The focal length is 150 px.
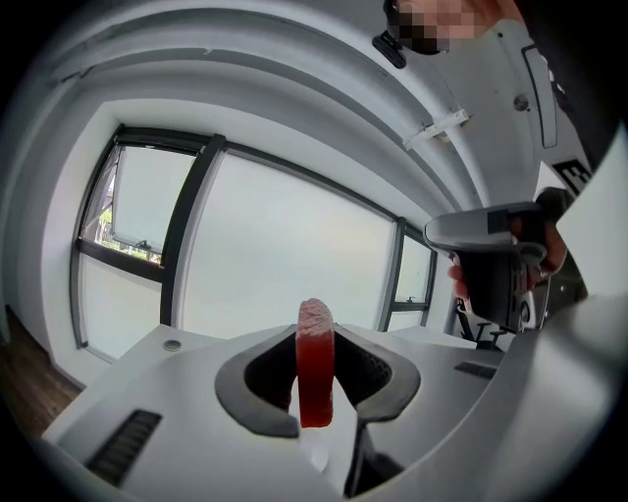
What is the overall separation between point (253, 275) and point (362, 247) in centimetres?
87.8

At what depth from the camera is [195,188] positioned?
0.648 m

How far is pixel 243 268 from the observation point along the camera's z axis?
2.782 ft

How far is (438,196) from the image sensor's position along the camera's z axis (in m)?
1.138

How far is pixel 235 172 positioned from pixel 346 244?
3.124ft

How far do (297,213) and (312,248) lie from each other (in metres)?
0.266

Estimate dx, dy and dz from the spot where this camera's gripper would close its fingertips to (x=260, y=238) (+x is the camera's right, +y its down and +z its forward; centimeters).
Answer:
(-34.3, -14.1, 78.0)

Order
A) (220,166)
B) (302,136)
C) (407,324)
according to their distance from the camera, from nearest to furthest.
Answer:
(302,136), (220,166), (407,324)

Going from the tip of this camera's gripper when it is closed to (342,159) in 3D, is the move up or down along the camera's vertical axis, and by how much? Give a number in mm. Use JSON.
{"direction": "up", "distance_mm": 602}

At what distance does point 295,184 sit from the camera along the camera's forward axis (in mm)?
983

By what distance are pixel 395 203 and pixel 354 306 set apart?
3.060ft

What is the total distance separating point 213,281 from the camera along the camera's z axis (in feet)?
2.535

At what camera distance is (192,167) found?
64.0 cm

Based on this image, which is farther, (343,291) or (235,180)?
(343,291)

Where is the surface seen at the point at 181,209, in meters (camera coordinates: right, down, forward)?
(-0.713, -0.234, 0.618)

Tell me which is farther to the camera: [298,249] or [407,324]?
[407,324]

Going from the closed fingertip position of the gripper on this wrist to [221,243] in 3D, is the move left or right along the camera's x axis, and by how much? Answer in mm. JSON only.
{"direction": "left", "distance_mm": 559}

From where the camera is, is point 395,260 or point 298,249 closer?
point 298,249

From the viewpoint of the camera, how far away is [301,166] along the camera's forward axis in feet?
3.029

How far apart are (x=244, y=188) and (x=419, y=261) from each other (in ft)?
6.220

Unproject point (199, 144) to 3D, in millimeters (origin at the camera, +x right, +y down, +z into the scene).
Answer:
(-703, -667, 651)

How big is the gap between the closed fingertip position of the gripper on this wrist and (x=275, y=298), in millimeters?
890

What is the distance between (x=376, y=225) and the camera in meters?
1.289

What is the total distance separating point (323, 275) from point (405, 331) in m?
0.803

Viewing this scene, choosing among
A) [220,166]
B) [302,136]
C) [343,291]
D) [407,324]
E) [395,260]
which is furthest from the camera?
[407,324]

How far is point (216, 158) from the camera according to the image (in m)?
0.712

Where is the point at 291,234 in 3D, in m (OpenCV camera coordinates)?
(-0.149, -0.120, 0.973)
